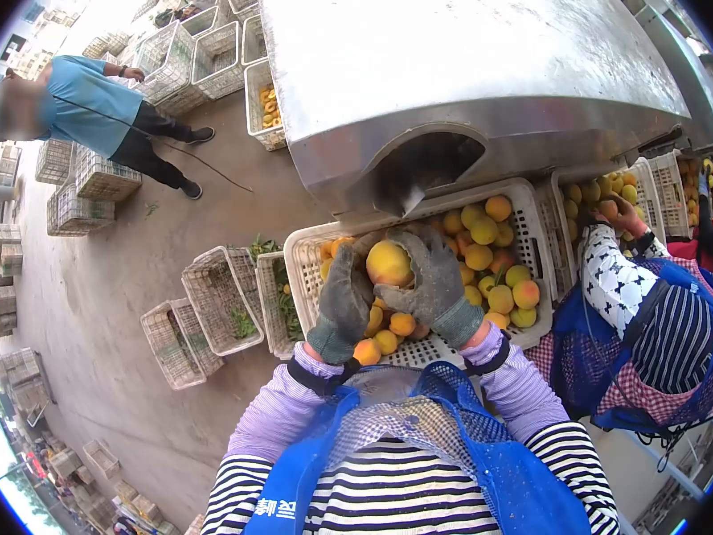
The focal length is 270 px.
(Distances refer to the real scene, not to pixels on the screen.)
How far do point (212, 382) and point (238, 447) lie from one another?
1681 millimetres

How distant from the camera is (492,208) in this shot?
0.577 metres

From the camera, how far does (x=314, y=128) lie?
0.656ft

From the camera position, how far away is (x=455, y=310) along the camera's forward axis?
297 millimetres

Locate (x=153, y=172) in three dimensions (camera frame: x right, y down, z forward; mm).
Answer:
(-1224, -573, 1236)

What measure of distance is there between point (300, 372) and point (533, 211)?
53.6 centimetres

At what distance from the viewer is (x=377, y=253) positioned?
0.343m

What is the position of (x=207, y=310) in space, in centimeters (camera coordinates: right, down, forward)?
(-87.6, 25.6, 141.9)

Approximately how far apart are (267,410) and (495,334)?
30.5 centimetres

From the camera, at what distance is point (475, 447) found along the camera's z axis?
0.688 ft

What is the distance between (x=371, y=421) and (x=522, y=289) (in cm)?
45.3

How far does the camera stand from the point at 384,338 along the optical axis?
65.7cm

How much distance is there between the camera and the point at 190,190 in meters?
1.496

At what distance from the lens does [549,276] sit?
0.480 m

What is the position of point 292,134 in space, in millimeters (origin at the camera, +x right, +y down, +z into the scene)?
(-52, -110, 202)

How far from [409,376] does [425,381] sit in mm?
33

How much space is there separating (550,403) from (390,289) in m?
0.283

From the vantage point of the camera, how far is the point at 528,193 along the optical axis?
0.477 metres
